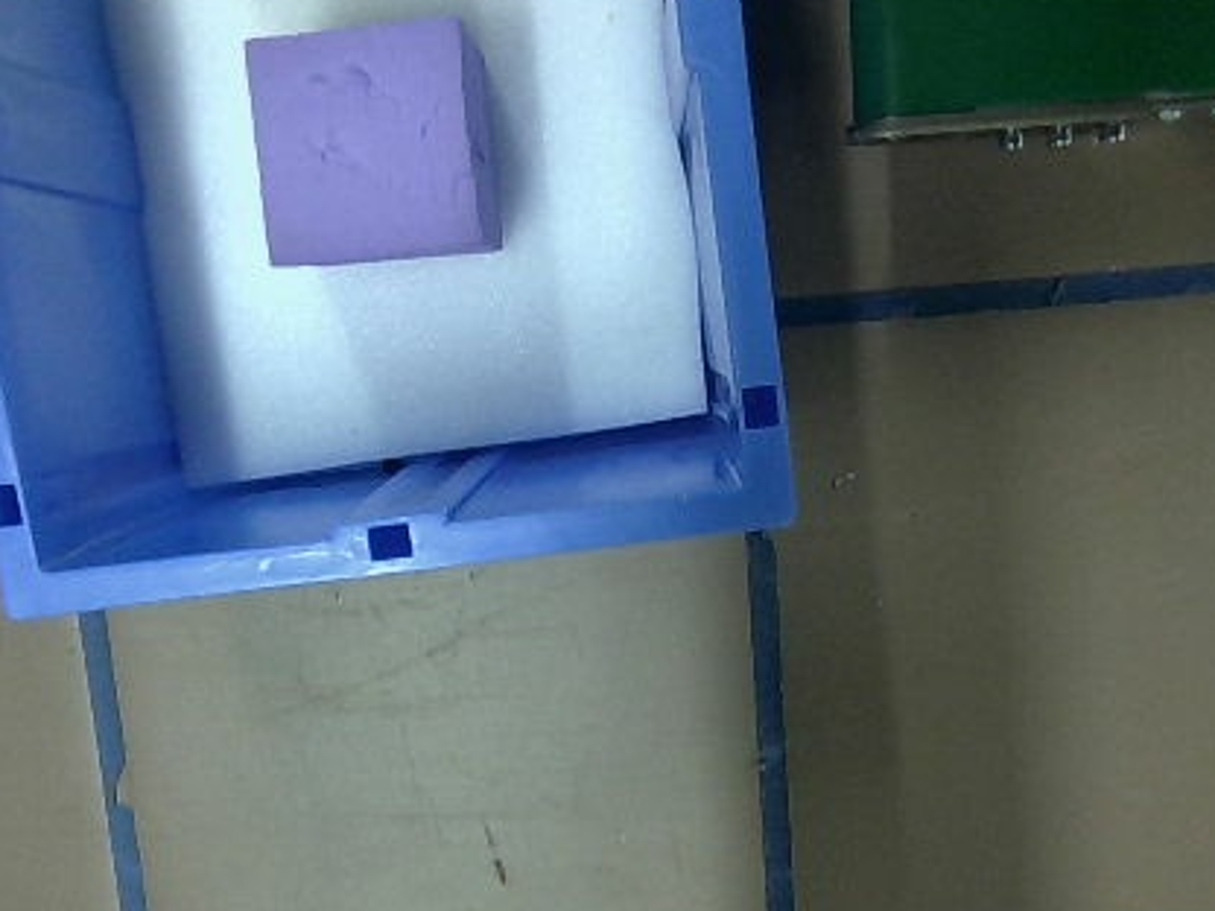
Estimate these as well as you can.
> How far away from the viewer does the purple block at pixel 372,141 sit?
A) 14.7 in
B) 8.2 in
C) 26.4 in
A) 14.7 in
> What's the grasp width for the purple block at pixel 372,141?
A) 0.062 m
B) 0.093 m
A) 0.062 m
